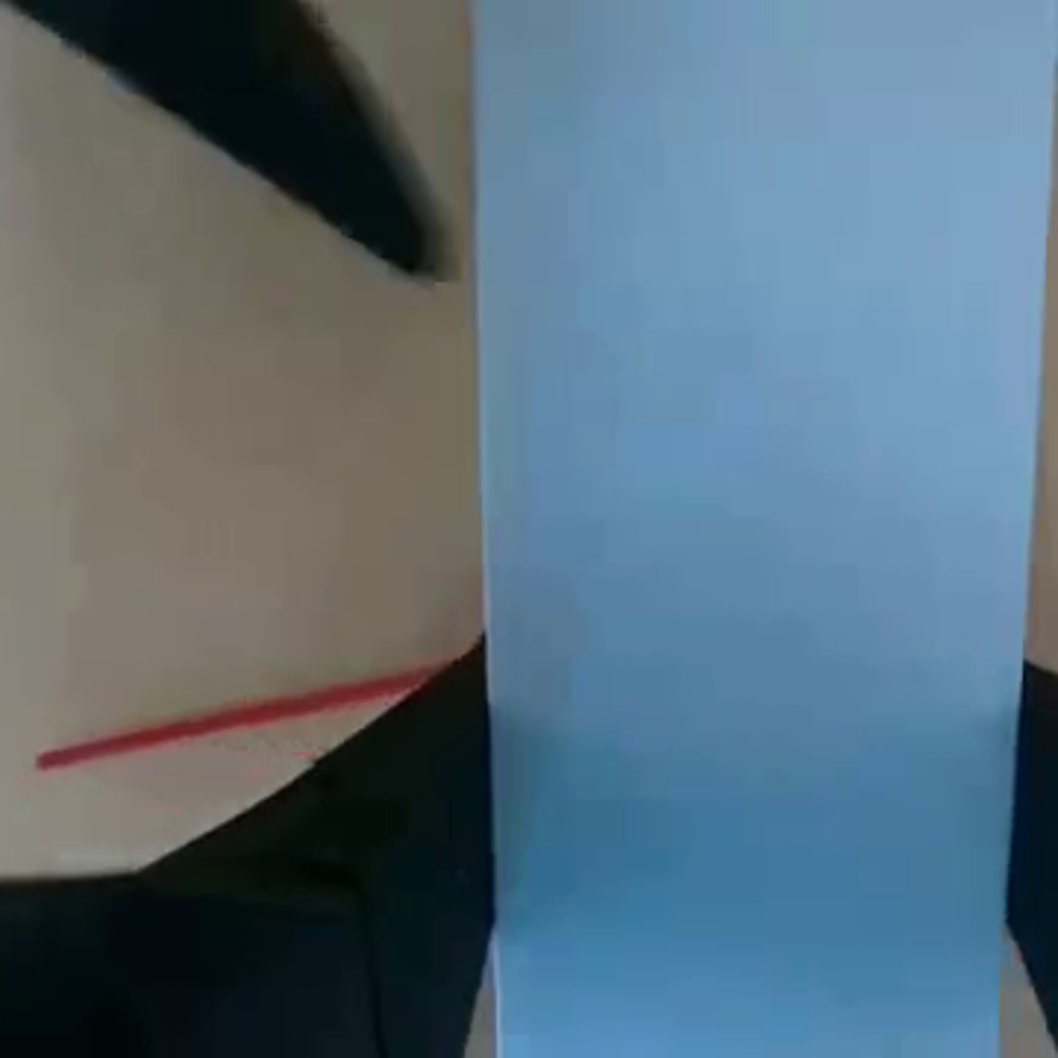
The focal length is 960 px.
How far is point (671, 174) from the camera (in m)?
0.077
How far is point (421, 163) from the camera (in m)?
0.123
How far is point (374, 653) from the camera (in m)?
0.124
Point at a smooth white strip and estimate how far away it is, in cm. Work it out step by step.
Pixel: (753, 442)
Endpoints: (486, 529), (1030, 529)
Apparent size = 1030 - 486 = 544 px
Physical size ≈ 4.6 cm
Distance = focal length × physical size / apparent size = 960 × 4.6 / 544 = 8.1 cm
